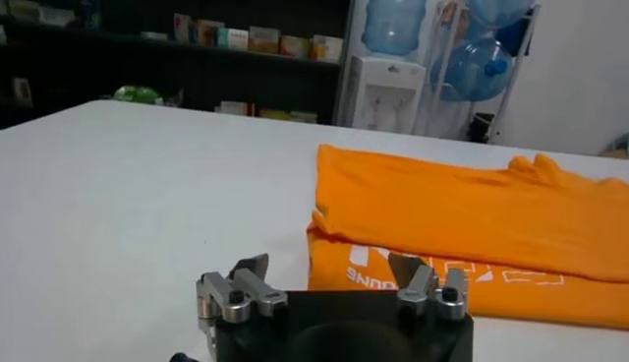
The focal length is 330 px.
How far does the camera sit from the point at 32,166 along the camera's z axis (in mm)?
356

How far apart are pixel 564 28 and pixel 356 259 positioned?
7.038 feet

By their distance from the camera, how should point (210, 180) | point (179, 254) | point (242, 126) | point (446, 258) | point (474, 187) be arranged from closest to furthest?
point (179, 254) → point (446, 258) → point (210, 180) → point (474, 187) → point (242, 126)

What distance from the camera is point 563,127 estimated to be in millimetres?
1942

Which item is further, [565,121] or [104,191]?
[565,121]

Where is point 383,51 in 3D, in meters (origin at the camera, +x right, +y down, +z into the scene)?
(0.316, -0.615, 1.480)

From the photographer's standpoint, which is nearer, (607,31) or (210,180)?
(210,180)

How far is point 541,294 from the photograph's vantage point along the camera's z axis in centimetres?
25.7

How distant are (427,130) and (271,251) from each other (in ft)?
6.029

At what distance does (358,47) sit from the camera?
5.334ft

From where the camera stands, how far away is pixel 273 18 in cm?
166.3

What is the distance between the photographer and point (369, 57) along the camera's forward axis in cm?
147.0

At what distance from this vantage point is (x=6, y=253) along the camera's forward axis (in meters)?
0.236

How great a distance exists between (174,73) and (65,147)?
1.492 metres

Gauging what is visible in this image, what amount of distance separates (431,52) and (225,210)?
172.6 centimetres

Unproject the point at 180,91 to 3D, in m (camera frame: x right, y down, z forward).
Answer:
(-0.728, -0.509, 1.748)

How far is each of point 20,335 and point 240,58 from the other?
171.7 centimetres

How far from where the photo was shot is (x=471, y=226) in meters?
0.347

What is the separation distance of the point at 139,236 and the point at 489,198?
407mm

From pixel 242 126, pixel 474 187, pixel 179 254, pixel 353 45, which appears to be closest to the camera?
pixel 179 254

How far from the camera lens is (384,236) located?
1.006 ft

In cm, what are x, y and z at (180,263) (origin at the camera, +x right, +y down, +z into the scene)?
(-10.3, 5.9, 24.8)

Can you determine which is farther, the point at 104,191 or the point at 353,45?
the point at 353,45
